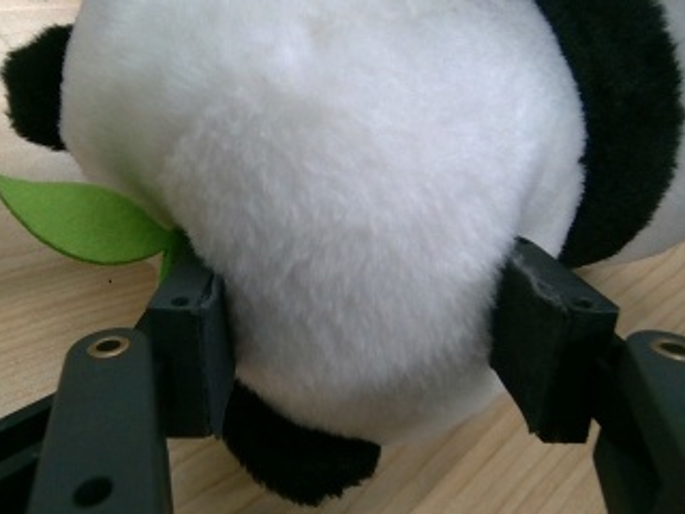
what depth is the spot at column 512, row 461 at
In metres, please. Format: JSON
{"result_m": 0.156}
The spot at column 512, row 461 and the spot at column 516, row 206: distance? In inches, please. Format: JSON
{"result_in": 4.1}
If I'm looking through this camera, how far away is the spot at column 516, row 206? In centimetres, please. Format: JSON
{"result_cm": 9.0}
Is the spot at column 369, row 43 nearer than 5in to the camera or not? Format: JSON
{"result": true}
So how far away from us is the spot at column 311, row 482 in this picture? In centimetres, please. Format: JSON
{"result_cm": 12.0}
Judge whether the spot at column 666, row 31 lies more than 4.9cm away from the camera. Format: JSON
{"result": true}
